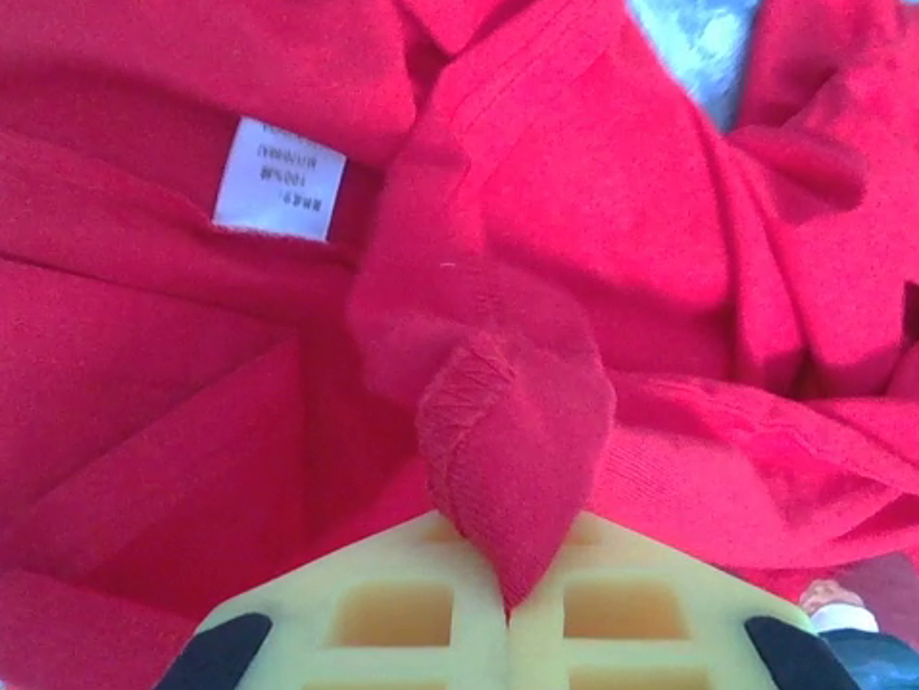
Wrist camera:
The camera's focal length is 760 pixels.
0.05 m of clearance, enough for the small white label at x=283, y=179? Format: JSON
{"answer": true}
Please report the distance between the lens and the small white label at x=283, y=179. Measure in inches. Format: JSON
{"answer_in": 7.8}
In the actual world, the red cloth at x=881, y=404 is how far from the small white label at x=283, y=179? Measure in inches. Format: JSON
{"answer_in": 8.3}
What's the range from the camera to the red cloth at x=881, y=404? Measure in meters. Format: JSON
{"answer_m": 0.257}
